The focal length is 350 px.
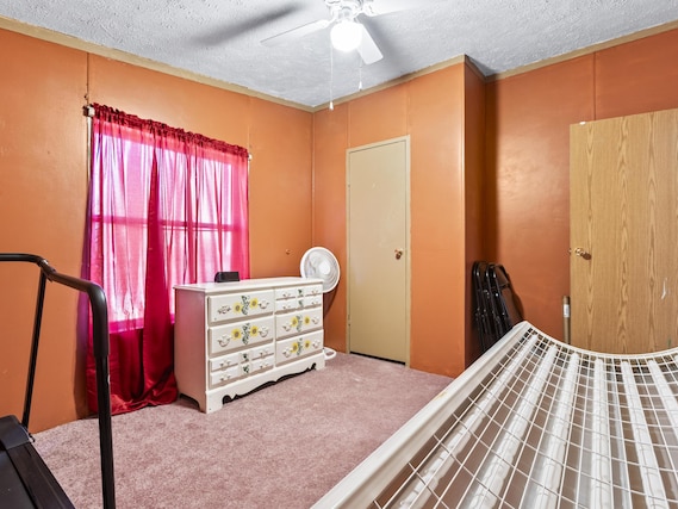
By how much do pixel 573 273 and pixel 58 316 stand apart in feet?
11.9

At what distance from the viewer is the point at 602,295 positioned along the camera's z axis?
2.51 metres

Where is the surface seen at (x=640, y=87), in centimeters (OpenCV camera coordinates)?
(221, -122, 263)

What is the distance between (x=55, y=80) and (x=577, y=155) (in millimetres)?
3661

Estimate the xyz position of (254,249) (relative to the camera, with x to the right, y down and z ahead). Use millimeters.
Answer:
(-838, -46, 3487)

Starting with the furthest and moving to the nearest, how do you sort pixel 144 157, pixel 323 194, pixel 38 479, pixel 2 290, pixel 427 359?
1. pixel 323 194
2. pixel 427 359
3. pixel 144 157
4. pixel 2 290
5. pixel 38 479

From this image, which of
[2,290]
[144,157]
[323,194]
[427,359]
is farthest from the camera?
[323,194]

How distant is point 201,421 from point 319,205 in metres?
2.46

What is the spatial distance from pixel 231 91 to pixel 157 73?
656 mm

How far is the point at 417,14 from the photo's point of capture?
2.34 m

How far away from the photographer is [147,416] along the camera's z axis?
2399 mm

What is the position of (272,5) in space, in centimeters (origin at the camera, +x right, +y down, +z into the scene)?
(-42, -156, 221)

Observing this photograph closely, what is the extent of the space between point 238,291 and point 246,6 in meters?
1.89

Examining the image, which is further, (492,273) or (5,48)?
(492,273)

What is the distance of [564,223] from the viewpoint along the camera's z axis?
2928 millimetres

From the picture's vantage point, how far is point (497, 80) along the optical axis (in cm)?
327

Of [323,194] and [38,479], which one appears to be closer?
[38,479]

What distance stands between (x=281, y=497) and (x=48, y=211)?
2275 mm

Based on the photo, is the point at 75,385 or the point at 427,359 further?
the point at 427,359

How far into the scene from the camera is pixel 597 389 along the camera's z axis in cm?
156

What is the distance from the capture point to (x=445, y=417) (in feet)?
3.62

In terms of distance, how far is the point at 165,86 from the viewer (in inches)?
113

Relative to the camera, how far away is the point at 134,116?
8.64 ft
